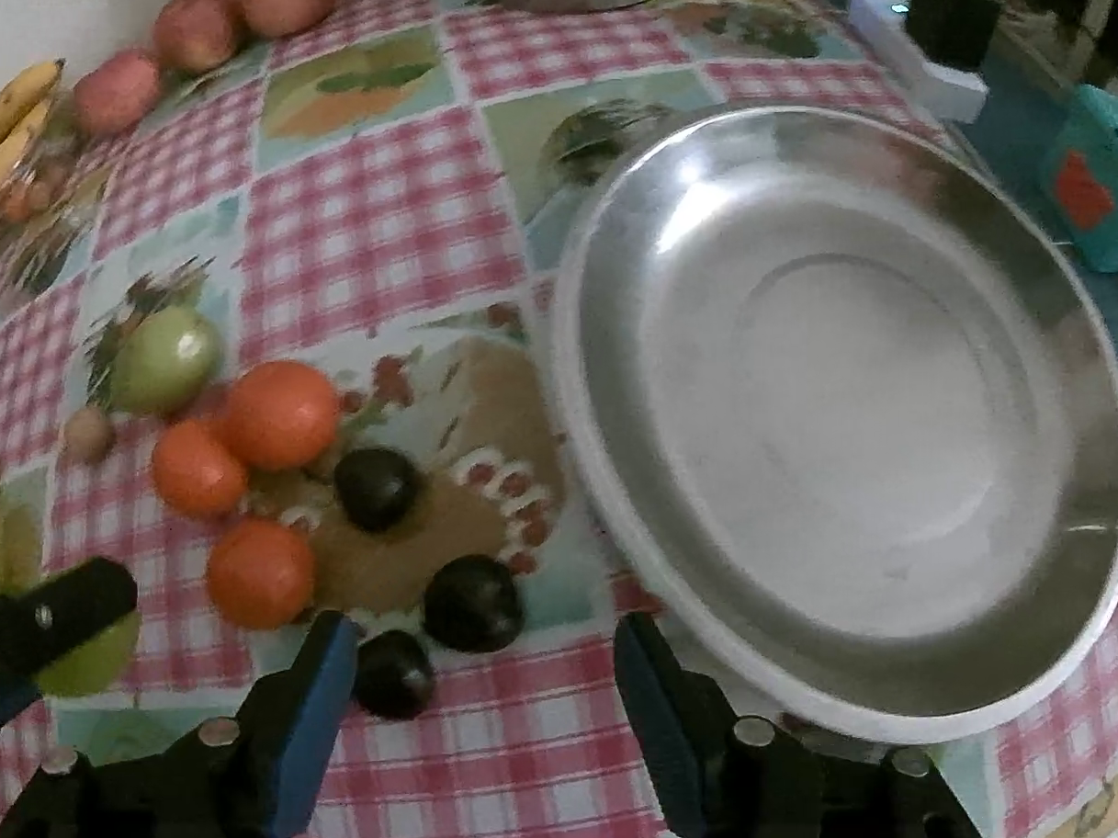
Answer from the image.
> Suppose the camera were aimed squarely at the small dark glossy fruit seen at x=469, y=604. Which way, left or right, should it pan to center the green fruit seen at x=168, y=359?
left
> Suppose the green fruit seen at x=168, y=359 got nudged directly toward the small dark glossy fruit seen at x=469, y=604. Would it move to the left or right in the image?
right
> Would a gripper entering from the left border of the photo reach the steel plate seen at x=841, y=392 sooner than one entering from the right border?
no
